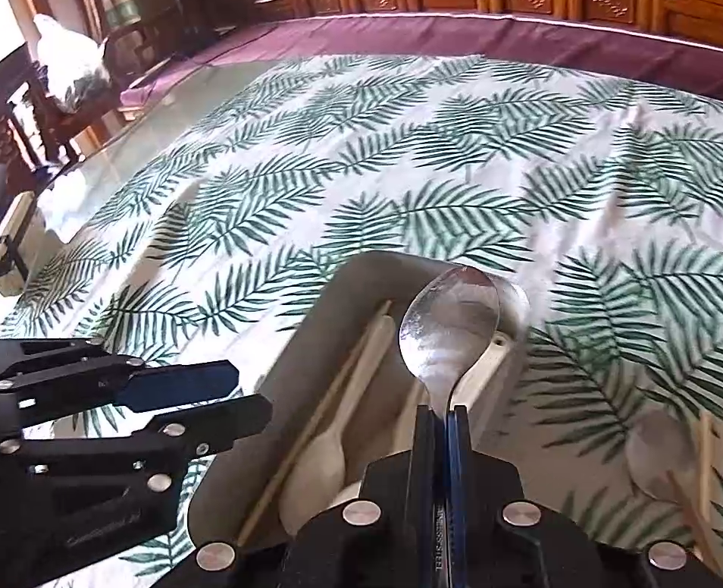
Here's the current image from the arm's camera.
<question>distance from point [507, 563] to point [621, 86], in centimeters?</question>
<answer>Around 58.1 centimeters.</answer>
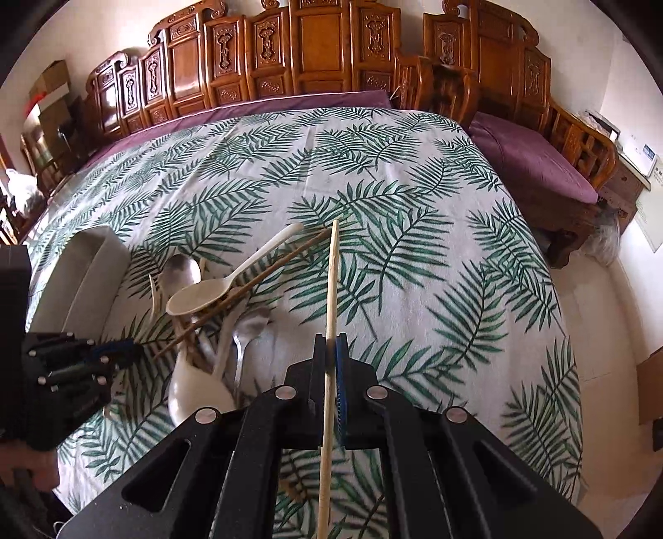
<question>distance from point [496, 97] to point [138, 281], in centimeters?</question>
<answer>Around 141.4 centimeters.</answer>
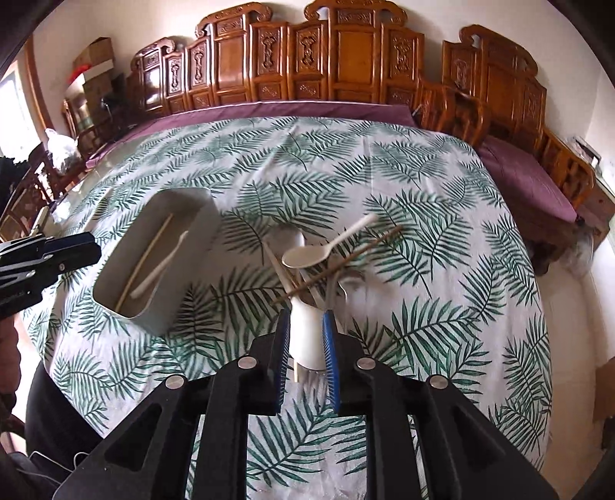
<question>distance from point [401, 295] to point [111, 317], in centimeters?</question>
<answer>Around 39.1 centimeters.</answer>
